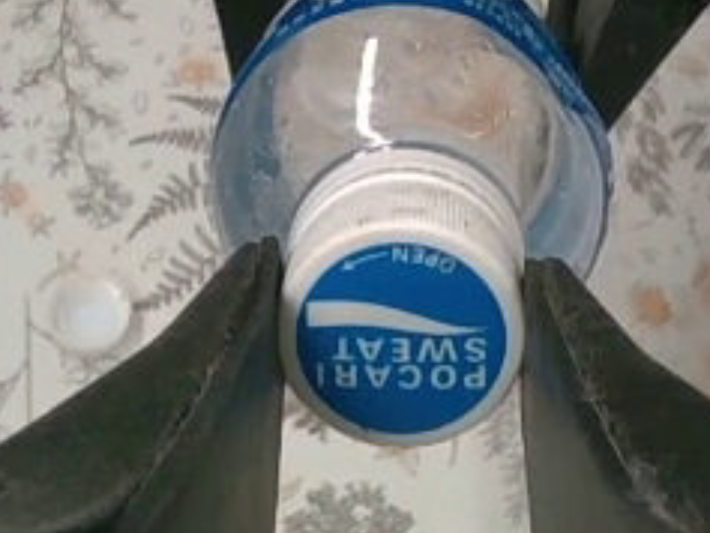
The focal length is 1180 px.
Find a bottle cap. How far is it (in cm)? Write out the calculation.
Location: (405, 238)
Endpoints: (402, 151), (402, 444)
Apparent size = 444 - 151 = 293 px
Physical size ~ 3.6 cm
Distance from the camera = focal length * physical size / apparent size = 1180 * 3.6 / 293 = 14.5 cm
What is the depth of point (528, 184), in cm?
16.7
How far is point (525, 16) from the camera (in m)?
0.19
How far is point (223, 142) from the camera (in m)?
0.18
